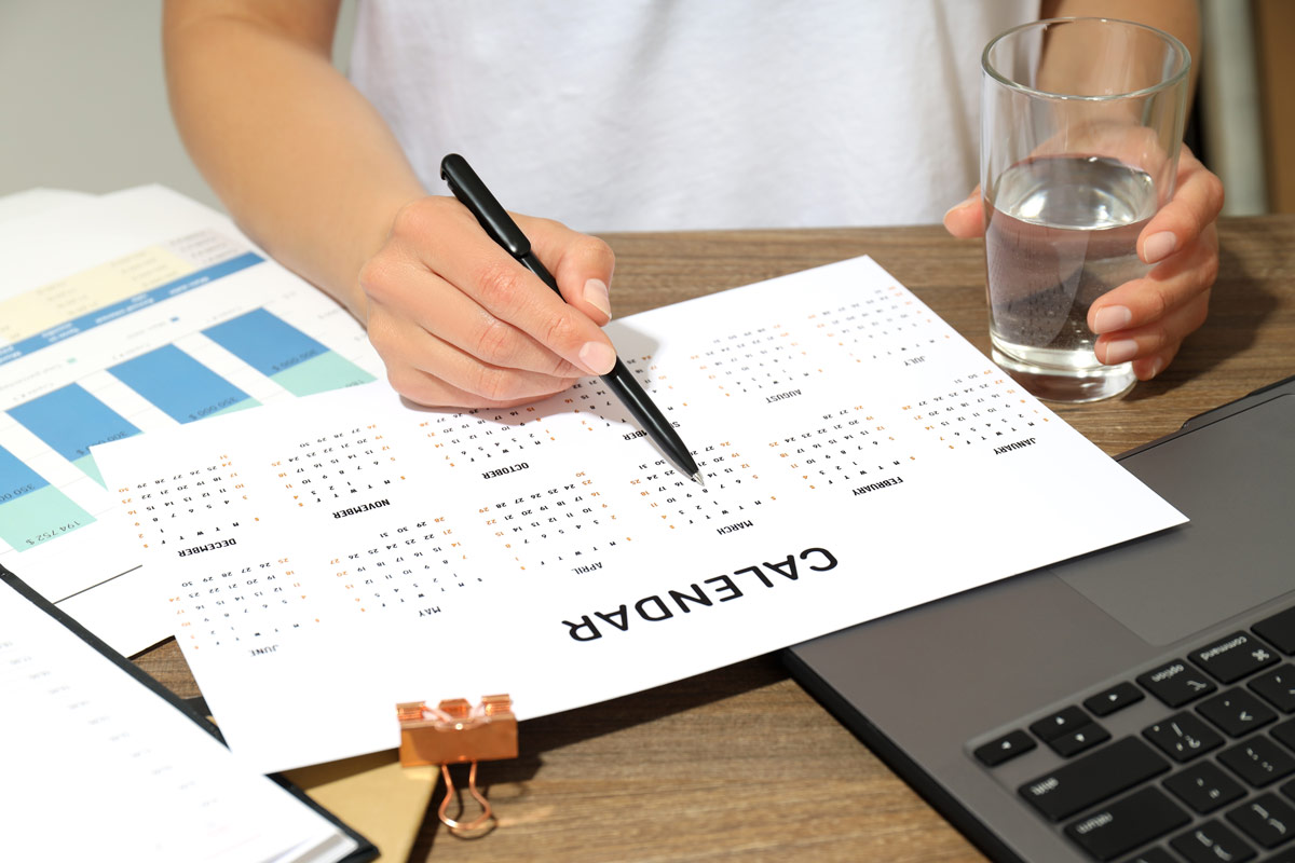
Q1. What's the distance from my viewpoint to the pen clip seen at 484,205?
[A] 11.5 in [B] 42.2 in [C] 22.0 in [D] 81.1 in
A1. [C] 22.0 in

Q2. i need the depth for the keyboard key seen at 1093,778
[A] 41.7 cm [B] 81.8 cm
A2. [A] 41.7 cm

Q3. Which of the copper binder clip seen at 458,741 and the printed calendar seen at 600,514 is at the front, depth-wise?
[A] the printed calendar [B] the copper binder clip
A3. [B] the copper binder clip

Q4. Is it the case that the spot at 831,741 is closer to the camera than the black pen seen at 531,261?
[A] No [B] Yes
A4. [B] Yes

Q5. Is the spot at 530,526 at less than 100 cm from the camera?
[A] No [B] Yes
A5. [B] Yes

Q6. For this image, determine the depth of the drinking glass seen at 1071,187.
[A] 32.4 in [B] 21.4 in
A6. [B] 21.4 in

